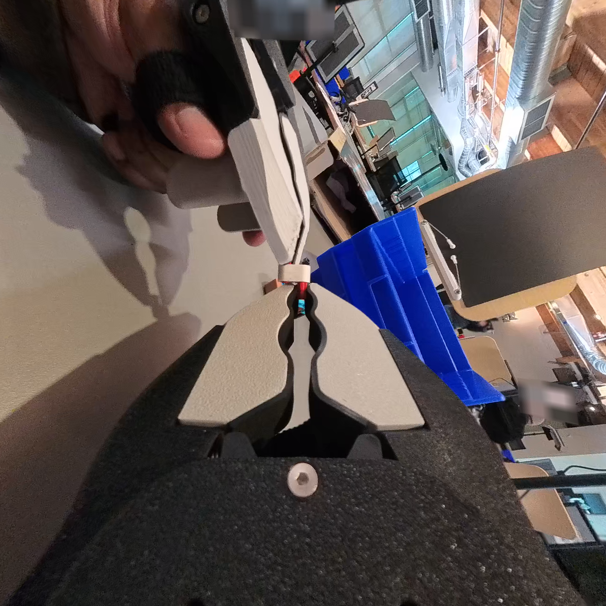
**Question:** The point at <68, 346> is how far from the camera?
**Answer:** 119 millimetres

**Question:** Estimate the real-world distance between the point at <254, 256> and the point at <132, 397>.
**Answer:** 172 millimetres

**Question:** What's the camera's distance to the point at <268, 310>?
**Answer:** 105 millimetres

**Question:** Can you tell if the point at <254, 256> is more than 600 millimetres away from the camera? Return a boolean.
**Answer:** false

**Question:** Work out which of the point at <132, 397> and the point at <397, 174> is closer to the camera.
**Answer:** the point at <132, 397>

